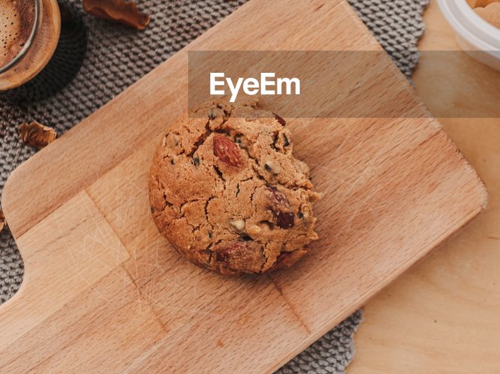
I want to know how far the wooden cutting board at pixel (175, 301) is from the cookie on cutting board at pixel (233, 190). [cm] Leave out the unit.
6.1
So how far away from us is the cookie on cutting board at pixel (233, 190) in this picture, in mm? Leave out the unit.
386
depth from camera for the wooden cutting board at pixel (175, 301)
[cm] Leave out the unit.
40.8
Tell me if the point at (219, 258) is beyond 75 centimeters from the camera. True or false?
false
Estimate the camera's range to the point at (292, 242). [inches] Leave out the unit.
15.3
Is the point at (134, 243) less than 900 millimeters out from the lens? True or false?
true
